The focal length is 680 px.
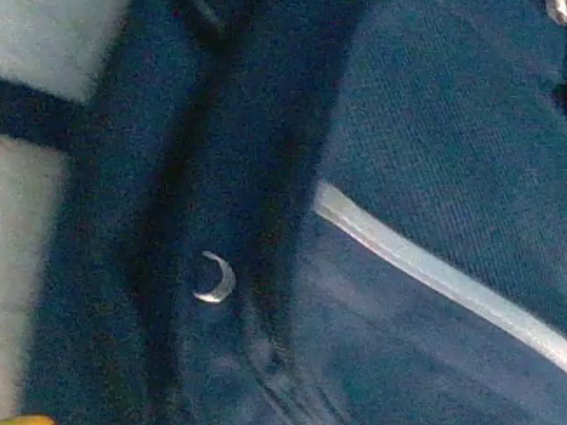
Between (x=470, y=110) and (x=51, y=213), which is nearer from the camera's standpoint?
(x=470, y=110)

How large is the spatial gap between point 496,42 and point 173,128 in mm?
133

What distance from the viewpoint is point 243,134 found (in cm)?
21.8

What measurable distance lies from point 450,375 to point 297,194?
0.08 meters

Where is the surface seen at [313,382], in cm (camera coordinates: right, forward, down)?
(0.9, 19.4, 4.8)

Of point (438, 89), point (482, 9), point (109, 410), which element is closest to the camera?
point (109, 410)

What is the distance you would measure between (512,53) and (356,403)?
0.16m

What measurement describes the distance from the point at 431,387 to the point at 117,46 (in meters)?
0.15

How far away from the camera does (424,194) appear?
218 millimetres

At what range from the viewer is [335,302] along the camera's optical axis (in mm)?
199

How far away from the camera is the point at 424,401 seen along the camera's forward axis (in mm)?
210

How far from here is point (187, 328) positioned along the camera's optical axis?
7.63 inches

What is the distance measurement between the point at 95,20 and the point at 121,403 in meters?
0.17

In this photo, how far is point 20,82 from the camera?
0.28 m

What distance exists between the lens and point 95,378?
0.663 feet

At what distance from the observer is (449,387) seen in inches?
8.46

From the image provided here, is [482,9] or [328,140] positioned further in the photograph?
[482,9]

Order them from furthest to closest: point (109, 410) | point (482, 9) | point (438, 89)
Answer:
1. point (482, 9)
2. point (438, 89)
3. point (109, 410)

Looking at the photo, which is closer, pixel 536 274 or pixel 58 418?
pixel 58 418

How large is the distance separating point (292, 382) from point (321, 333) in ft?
0.05

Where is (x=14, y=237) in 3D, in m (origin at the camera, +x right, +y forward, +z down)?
(-0.099, 0.269, 0.009)

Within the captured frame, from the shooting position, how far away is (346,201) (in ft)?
0.67

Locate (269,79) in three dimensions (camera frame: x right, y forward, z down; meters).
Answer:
(-0.004, 0.227, -0.044)
